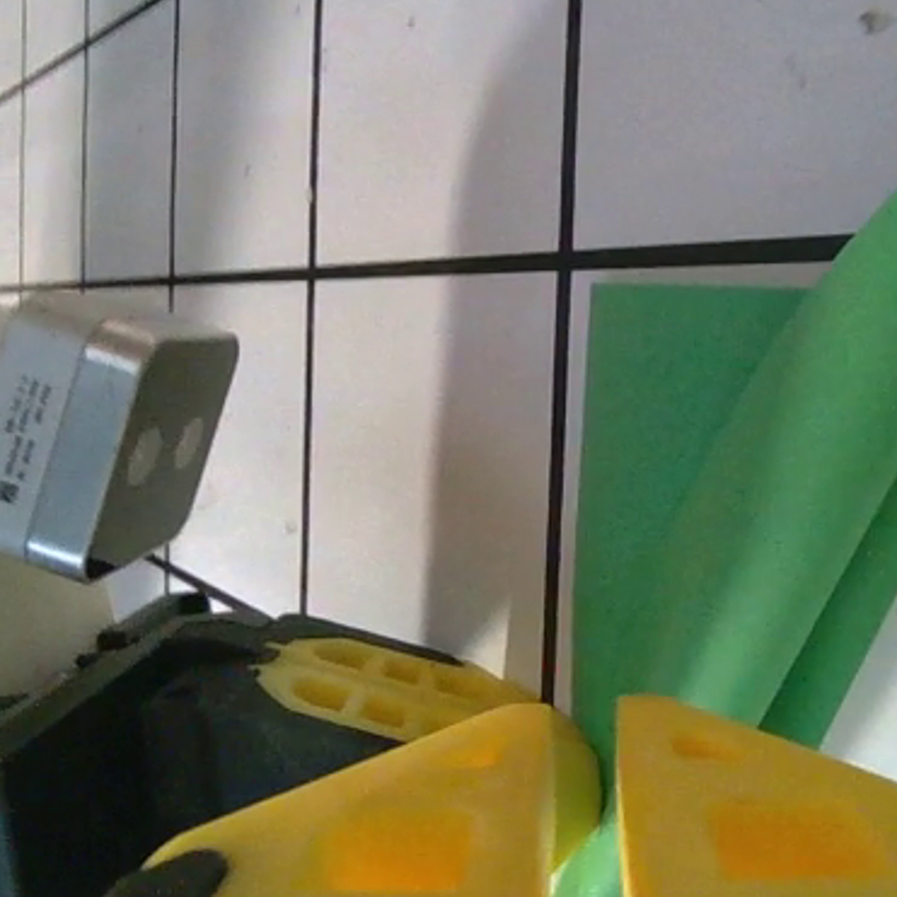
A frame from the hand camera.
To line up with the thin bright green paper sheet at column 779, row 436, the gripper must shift right.
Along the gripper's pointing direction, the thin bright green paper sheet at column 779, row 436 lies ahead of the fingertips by 4.7 centimeters.
